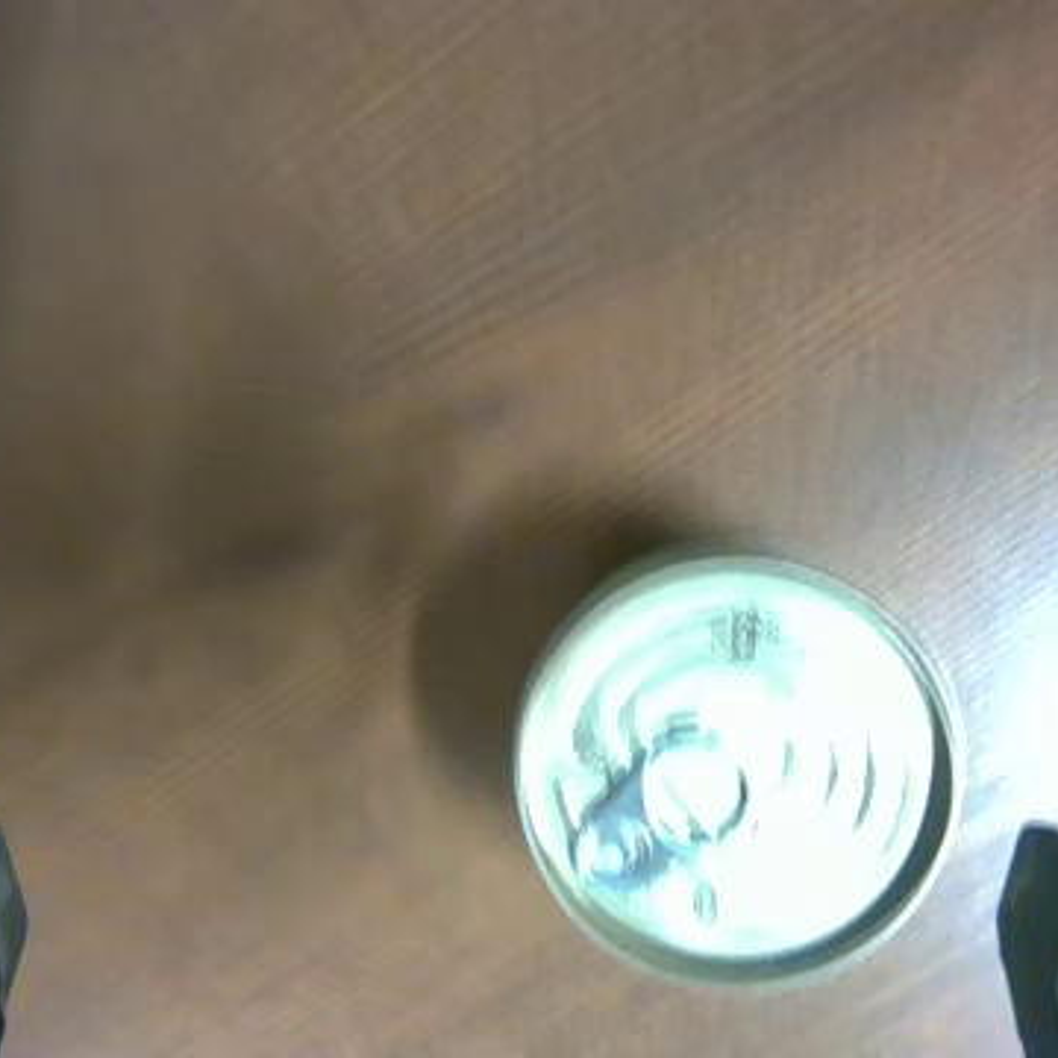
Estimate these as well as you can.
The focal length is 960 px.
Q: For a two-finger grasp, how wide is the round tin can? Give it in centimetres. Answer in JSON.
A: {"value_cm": 7.6}
